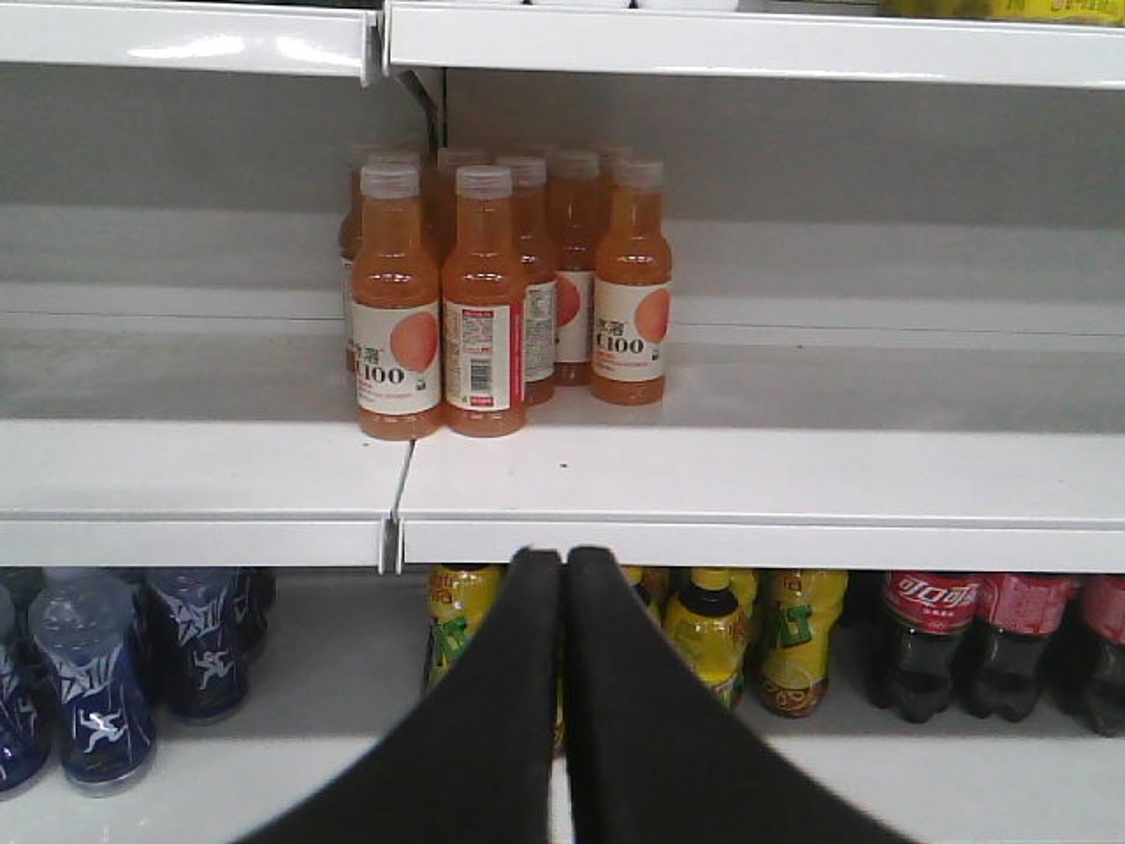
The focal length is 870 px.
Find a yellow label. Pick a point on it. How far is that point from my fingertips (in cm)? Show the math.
Where the fingertips would meet: at (559, 612), depth ≈ 12.0 cm
Yellow label: at (802, 598), depth ≈ 75.9 cm
Ahead = object depth - fingertip depth = 75.9 - 12.0 = 63.9 cm
Right of the fingertips ≈ 21.2 cm
Down from the fingertips ≈ 14.7 cm
Straight-line distance = sqrt(ahead^2 + right^2 + down^2) = sqrt(63.9^2 + 21.2^2 + 14.7^2) = 68.9 cm
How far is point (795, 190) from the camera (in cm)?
83.1
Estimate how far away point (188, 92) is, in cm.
77.5
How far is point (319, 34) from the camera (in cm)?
43.8
